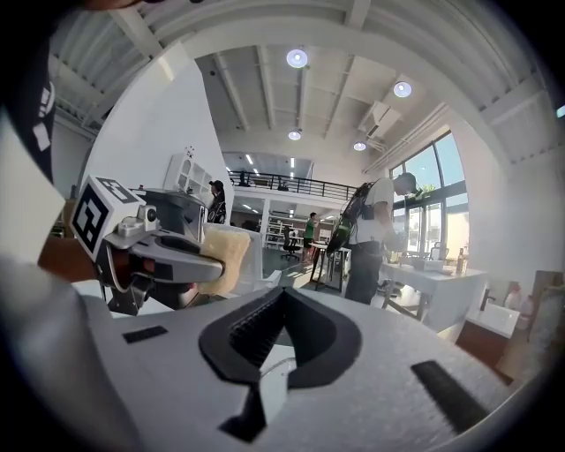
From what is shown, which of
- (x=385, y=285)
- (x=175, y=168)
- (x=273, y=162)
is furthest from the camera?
(x=273, y=162)

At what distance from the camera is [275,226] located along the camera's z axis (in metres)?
5.935

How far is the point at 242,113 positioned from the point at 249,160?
7.134 feet

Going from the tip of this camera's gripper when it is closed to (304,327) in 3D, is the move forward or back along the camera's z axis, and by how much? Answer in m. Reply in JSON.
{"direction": "back", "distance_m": 0.032}

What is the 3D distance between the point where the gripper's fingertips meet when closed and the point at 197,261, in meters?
0.091

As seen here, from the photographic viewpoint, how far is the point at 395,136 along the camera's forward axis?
3600 mm

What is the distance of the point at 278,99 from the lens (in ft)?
13.146

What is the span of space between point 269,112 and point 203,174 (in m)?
4.165

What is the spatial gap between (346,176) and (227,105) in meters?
6.070

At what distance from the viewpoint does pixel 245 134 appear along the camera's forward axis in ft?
17.550

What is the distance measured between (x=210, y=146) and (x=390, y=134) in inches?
247.60

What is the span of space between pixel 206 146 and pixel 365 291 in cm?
368.4

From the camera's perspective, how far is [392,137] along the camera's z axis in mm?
3808

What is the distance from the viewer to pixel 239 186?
6.034 m

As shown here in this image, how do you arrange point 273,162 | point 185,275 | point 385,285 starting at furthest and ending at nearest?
point 273,162, point 385,285, point 185,275

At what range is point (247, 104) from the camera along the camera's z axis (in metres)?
4.201

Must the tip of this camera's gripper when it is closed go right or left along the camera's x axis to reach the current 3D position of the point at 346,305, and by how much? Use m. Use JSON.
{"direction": "right", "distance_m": 0.045}

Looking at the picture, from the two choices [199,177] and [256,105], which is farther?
[256,105]

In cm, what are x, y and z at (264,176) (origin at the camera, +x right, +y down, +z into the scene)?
(-109.8, -223.2, 643.8)

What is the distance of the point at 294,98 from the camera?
12.824 ft

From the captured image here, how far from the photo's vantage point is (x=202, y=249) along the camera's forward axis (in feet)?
0.480

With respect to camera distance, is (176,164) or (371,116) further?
(371,116)

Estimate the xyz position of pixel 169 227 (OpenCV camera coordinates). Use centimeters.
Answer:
(-73.5, 4.5, 67.8)

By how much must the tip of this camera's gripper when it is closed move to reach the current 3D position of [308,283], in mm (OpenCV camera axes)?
(436, 1167, 2262)

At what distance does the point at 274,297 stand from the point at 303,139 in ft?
21.432

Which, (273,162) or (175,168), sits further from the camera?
(273,162)

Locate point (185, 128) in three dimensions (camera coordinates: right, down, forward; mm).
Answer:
(-1818, -1665, 1760)
